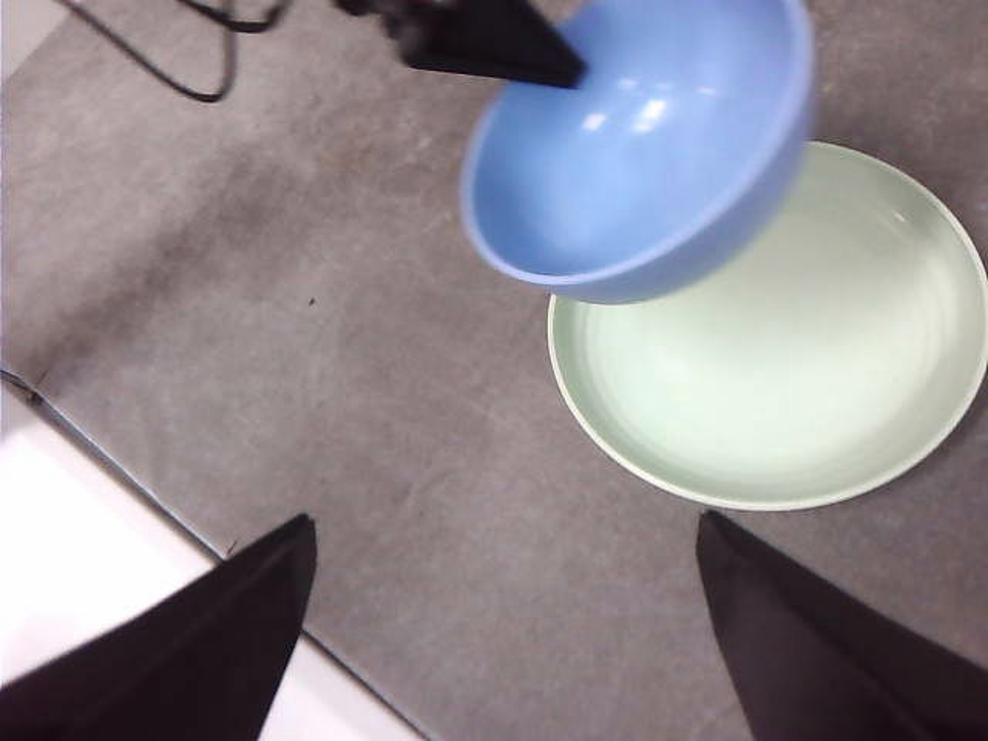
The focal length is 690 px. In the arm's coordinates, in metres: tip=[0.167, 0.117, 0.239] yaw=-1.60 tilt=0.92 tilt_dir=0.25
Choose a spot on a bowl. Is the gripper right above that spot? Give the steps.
Bowl: at (649, 139)
Where the gripper would land: (669, 665)
Error right in the picture: about 0.024 m (measured in the arm's xy plane; from this camera angle, the point appears left of the landing spot)
Error up in the picture: about 0.189 m
Picture right, in the arm's axes = (cos(yaw), sin(yaw)) = (cos(-1.60), sin(-1.60)) = (-0.029, -1.000)
Picture up, in the arm's axes = (-sin(yaw), cos(yaw)) = (1.000, -0.029)
Move = error right * picture right + error up * picture up = 0.024 * (-0.029, -1.000) + 0.189 * (1.000, -0.029) = (0.188, -0.029) m
New position = tip + move = (0.167, 0.117) + (0.188, -0.029) = (0.355, 0.088) m
Length of the move = sqrt(0.188^2 + (-0.029)^2) = 0.190 m
Lined up (within 0.02 m)? 0.190 >= 0.02, so no
